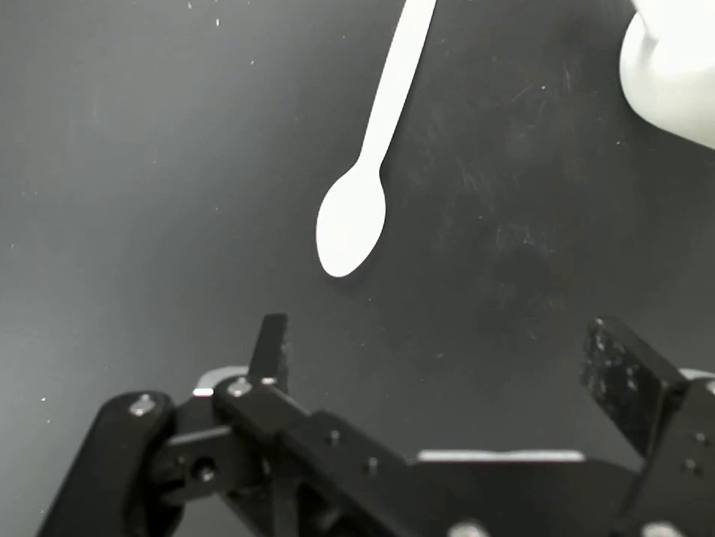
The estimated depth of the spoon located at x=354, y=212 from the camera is 26.7 cm.
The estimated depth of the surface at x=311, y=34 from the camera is 24.4 cm.
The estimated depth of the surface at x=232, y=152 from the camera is 26.1 cm.
